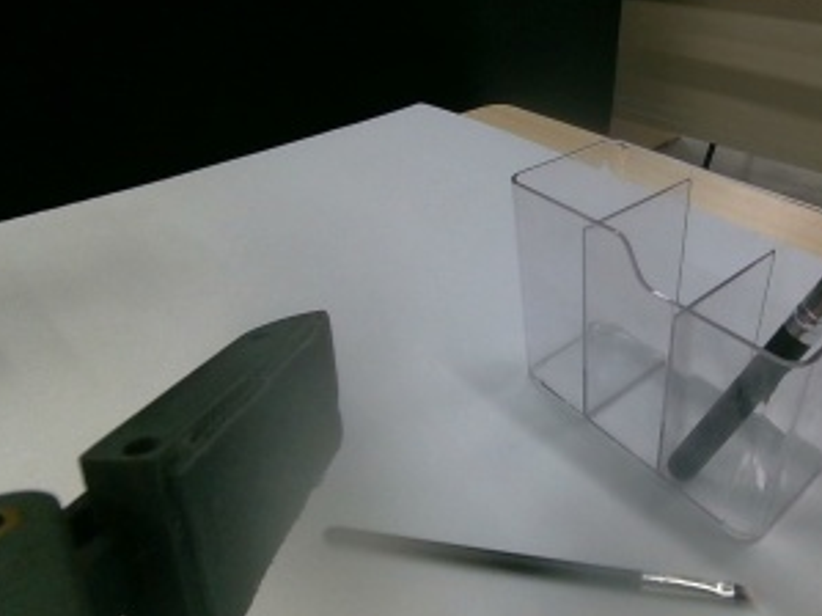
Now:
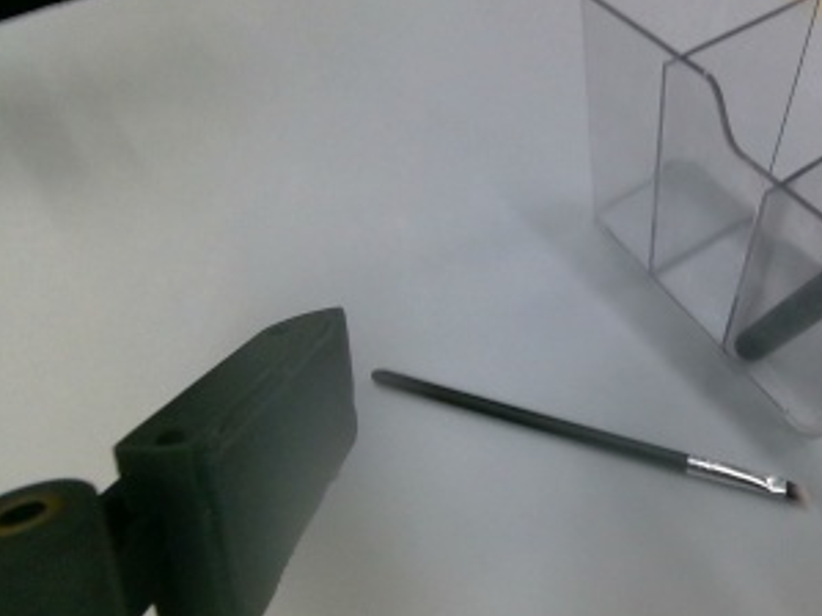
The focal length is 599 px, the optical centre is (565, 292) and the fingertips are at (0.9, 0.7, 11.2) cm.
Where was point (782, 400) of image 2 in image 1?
[717, 511]
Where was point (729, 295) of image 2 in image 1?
[656, 425]
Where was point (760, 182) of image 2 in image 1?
[669, 310]
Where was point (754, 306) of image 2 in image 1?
[679, 430]
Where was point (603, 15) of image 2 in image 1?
[532, 198]
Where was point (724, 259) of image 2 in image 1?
[647, 396]
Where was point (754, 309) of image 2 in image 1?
[679, 432]
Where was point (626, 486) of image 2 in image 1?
[584, 611]
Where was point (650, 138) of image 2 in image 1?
[576, 290]
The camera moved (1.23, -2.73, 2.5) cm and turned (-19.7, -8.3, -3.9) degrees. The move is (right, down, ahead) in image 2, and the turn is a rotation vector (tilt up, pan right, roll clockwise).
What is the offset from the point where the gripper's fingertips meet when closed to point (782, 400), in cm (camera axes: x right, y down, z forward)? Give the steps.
Same point in image 1: (717, 511)
Lens distortion: small
Corrected for the turn = (717, 511) rotated by (19.7, 8.3, 3.9) degrees = (792, 313)
Shift in y = 313 - 400 = -87 px
Pixels from centre = 313 - 292 = 21 px
Depth = (focal length · move down - pixels from centre · move ahead) / shift = (599 · (-2.73) - 21 · 2.5) / (-87) = (-1635.27 - 52.5) / (-87) = -1687.77 / (-87) = 19.4 cm
Right of the camera = (x - centre x) · depth / focal length = (782 - 565) · 19.4 / 599 = 7.0 cm
Down from the camera = (y - centre y) · depth / focal length = (400 - 292) · 19.4 / 599 = 3.5 cm
Offset = (right, down, depth) - fingertips = (7.0, 3.5, 19.4) - (0.9, 0.7, 11.2) = (6.1, 2.8, 8.2) cm
Is that point where the fingertips would close? no
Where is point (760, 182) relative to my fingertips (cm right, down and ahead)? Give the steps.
Same point in image 1: (669, 310)
Lens distortion: small
Corrected for the turn = (669, 310) rotated by (19.7, 8.3, 3.9) degrees = (776, 105)
Shift in y = 105 - 182 = -77 px
Pixels from centre = 105 - 292 = -187 px
Depth = (focal length · move down - pixels from centre · move ahead) / shift = (599 · (-2.73) - (-187) · 2.5) / (-77) = (-1635.27 - (-467.5)) / (-77) = -1167.77 / (-77) = 15.2 cm
Right of the camera = (x - centre x) · depth / focal length = (760 - 565) · 15.2 / 599 = 4.9 cm
Down from the camera = (y - centre y) · depth / focal length = (182 - 292) · 15.2 / 599 = -2.8 cm
Offset = (right, down, depth) - fingertips = (4.9, -2.8, 15.2) - (0.9, 0.7, 11.2) = (4.0, -3.5, 4.0) cm
Is that point where the fingertips would close? no
